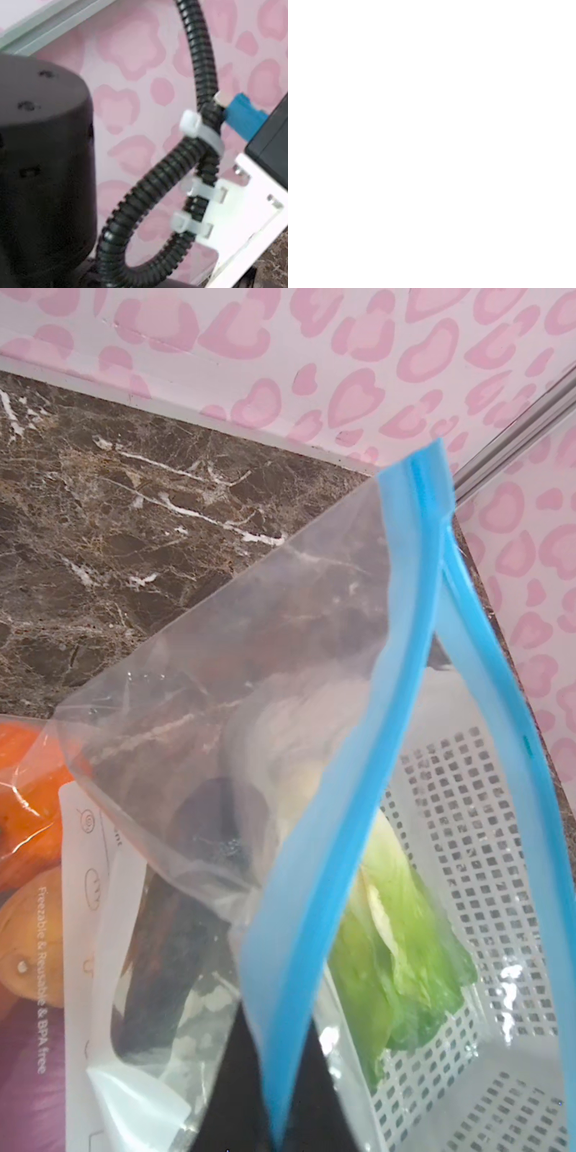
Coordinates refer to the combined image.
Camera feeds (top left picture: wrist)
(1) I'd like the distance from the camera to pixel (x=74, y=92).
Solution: Pixel (x=74, y=92) sits about 5.9 in away.
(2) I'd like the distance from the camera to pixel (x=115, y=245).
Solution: Pixel (x=115, y=245) sits about 5.5 in away.
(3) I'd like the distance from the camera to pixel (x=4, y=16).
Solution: Pixel (x=4, y=16) sits about 21.8 in away.
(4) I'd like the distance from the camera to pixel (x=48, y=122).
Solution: Pixel (x=48, y=122) sits about 5.2 in away.
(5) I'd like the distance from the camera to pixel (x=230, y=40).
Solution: Pixel (x=230, y=40) sits about 24.4 in away.
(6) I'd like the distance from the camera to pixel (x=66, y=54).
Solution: Pixel (x=66, y=54) sits about 22.8 in away.
